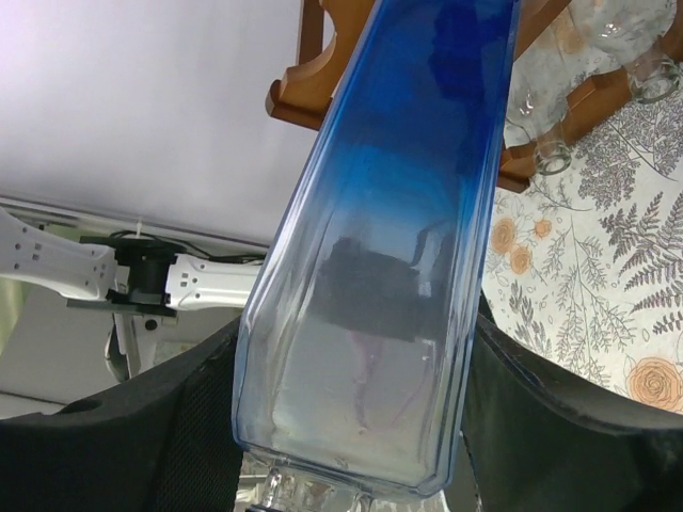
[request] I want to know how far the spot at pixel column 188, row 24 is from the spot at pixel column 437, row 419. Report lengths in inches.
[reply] Around 25 inches.
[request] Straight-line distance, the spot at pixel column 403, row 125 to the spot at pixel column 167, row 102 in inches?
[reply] Around 25 inches.
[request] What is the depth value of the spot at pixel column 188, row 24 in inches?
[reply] Around 24 inches.
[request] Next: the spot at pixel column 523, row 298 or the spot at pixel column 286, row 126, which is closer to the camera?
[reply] The spot at pixel column 523, row 298.
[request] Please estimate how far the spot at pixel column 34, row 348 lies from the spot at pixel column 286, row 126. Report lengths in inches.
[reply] Around 79 inches.
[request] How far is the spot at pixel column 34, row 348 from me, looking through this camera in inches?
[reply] Around 83 inches.
